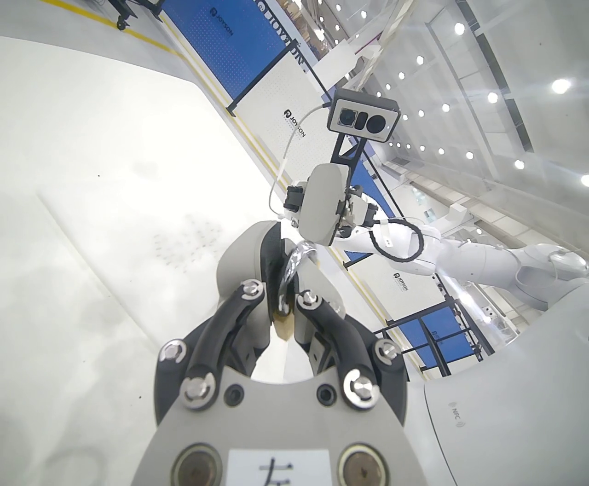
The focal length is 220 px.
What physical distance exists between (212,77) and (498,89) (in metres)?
4.364

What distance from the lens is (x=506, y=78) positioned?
2.880 m

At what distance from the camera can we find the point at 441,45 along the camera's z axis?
354.2 cm

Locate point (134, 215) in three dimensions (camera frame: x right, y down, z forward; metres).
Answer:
(-0.187, -0.034, 0.265)

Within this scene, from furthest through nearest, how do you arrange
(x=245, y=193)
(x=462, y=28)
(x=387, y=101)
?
(x=462, y=28) → (x=245, y=193) → (x=387, y=101)

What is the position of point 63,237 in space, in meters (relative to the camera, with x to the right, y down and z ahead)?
(-0.206, -0.006, 0.191)

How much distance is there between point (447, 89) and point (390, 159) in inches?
93.64

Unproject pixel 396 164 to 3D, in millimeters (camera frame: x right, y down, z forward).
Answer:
(3154, -2256, 6238)

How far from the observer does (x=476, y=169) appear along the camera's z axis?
474.3 centimetres

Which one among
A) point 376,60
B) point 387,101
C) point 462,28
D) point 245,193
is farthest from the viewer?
point 376,60

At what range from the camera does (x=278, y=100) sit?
108.97 inches

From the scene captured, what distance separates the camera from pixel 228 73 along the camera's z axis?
2708mm

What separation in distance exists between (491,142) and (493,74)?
1329 mm

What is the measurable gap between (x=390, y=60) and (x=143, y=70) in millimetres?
6540

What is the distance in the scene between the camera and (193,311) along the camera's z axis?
0.273 m

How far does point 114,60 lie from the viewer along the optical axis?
1.203 ft

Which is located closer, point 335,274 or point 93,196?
point 93,196

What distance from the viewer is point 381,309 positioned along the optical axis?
4.047m

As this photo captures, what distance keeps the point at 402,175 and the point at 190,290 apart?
7048mm

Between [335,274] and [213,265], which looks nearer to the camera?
[213,265]

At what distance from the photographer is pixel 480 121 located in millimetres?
3885

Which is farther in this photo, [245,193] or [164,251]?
[245,193]

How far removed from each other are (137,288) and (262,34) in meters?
3.357
